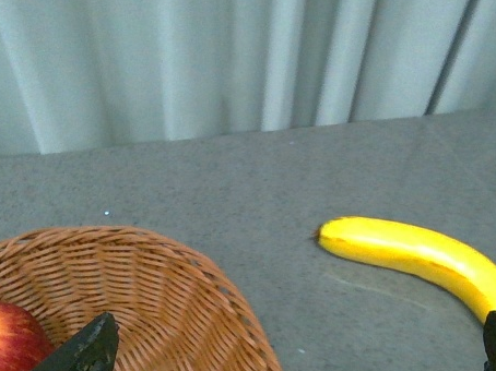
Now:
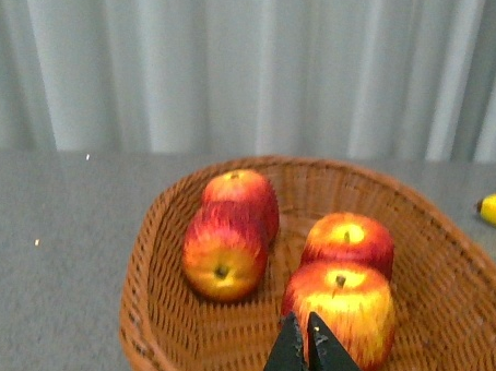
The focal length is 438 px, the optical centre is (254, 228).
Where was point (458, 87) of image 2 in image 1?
[292, 41]
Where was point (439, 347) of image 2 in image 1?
out of view
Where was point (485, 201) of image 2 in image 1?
[324, 231]
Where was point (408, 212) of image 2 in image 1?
[222, 323]
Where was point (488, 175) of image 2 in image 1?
[332, 148]
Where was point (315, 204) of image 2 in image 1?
[110, 287]
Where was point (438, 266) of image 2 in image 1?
out of view
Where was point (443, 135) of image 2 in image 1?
[280, 99]
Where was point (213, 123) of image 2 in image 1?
out of view
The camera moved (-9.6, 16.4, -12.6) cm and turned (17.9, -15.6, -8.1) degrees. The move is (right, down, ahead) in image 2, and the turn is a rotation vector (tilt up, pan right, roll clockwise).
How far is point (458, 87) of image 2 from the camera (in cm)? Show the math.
In image 1: (292, 41)
Lens distortion: small
Corrected for the turn = (292, 41) rotated by (-17.9, 15.6, 8.1) degrees = (428, 197)
Disparity in y = 197 - 87 = 110 px
Pixels from centre = 197 - 228 = -31 px
Depth = (focal length * move down - pixels from centre * move ahead) / disparity = (438 * 16.4 - (-31) * (-12.6)) / 110 = (7183.2 - 390.6) / 110 = 6792.6 / 110 = 61.8 cm
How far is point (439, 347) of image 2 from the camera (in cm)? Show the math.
In image 1: out of view, so can't triangulate
Depth: about 28.7 cm
